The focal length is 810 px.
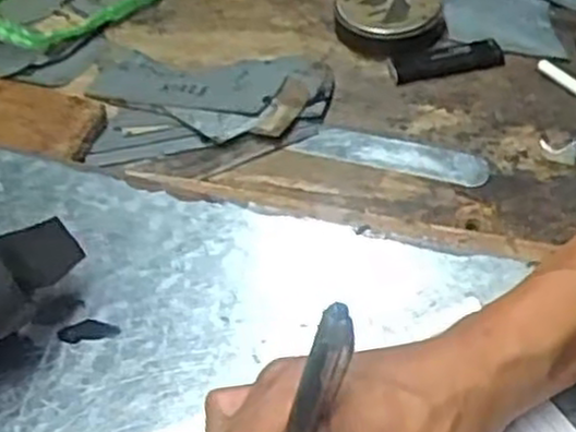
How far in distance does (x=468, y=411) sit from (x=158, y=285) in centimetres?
19.1

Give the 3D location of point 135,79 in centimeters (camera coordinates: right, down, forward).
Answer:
(-10.2, -9.3, 57.5)

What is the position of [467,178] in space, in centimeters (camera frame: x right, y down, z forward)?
(11.0, -2.3, 48.7)

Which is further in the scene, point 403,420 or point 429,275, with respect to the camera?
point 429,275

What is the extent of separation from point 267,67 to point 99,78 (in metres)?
0.116

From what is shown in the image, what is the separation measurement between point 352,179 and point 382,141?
3.9 centimetres

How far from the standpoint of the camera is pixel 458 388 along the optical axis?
291mm

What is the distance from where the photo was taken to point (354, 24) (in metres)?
0.569

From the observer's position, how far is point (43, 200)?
0.468 meters

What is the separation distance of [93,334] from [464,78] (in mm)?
302

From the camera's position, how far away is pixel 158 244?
44.0 cm

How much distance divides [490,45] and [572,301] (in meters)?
0.299

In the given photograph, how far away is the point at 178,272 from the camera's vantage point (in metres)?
0.426

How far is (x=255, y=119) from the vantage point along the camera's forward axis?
0.527m

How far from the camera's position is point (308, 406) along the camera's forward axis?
10.64 inches

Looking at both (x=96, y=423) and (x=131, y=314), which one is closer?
(x=96, y=423)

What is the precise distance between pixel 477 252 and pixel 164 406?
173mm

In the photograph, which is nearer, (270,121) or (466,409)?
(466,409)

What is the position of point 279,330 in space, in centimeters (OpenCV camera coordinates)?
(-0.4, 5.6, 39.5)

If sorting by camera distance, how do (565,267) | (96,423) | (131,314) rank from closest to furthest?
(565,267), (96,423), (131,314)

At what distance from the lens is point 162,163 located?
1.695 ft

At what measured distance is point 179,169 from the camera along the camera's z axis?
0.512m

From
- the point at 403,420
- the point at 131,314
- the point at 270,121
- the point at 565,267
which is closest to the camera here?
the point at 403,420
